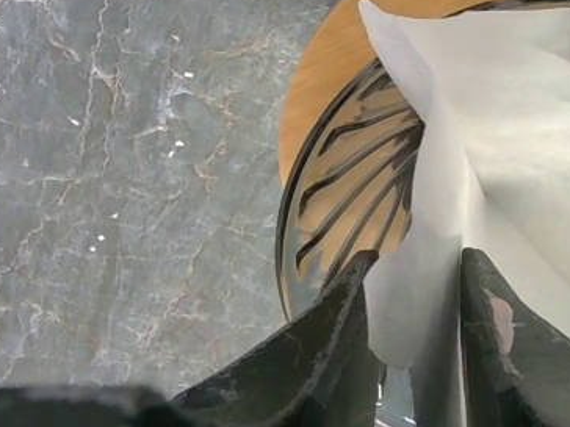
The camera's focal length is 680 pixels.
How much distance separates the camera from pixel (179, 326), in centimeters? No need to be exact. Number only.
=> 35
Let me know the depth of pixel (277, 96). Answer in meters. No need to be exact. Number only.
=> 0.29
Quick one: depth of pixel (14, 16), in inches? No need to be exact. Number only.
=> 11
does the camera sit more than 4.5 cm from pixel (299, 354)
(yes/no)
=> Yes
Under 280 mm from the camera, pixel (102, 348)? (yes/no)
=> No
